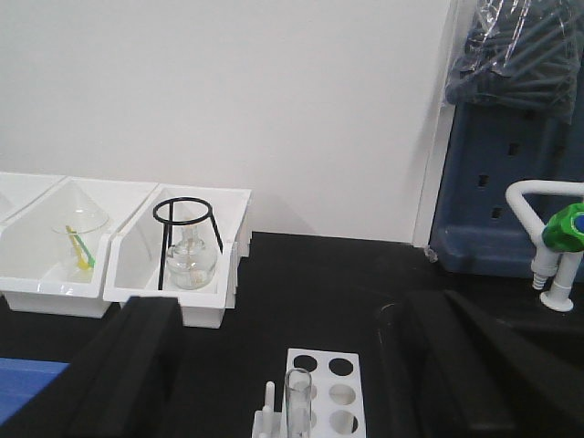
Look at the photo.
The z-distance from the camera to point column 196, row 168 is 79.4 cm.
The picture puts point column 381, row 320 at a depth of 62.6 cm.
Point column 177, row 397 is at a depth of 50.0 cm.
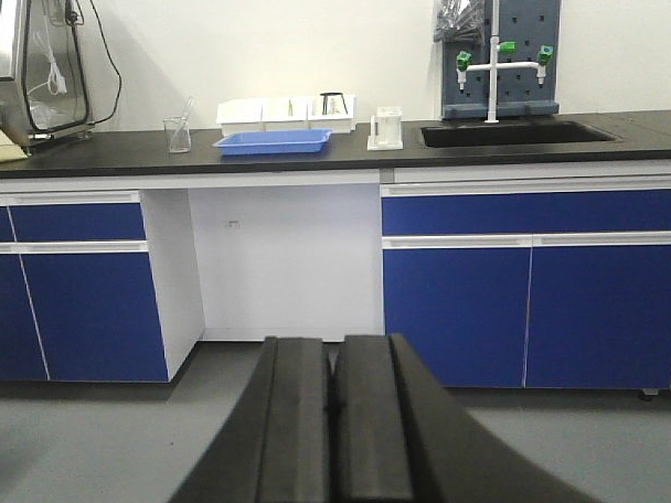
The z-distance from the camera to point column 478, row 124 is 186.5 cm.
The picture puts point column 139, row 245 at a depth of 155.1 cm.
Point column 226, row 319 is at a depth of 200.9 cm.
